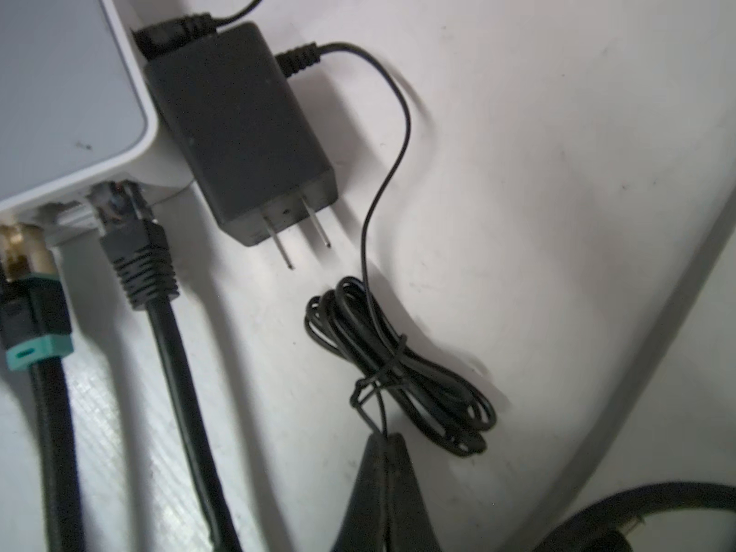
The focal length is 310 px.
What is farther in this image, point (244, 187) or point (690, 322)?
point (690, 322)

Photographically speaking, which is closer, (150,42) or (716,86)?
(150,42)

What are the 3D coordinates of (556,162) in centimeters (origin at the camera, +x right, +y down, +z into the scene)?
(7.4, -4.1, 11.6)

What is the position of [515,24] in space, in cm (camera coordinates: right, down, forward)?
(6.2, -9.8, 12.3)

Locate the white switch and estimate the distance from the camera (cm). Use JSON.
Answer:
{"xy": [31, 96], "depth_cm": 8.9}

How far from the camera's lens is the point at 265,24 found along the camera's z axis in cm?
11.9

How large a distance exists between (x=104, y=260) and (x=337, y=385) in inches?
3.34

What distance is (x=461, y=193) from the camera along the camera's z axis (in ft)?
0.37

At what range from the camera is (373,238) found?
0.361ft

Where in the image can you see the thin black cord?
(378, 411)

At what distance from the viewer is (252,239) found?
0.332 feet

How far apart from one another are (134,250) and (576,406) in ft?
0.48

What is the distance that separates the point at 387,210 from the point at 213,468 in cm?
8.9

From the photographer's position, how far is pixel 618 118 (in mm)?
119

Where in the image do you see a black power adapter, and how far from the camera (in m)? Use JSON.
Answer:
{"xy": [242, 134], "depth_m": 0.088}

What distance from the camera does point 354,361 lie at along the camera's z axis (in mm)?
99

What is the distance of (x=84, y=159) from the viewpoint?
87 mm

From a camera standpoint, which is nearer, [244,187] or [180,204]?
[244,187]

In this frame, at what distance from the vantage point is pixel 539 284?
0.11m

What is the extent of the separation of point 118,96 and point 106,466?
0.10 metres
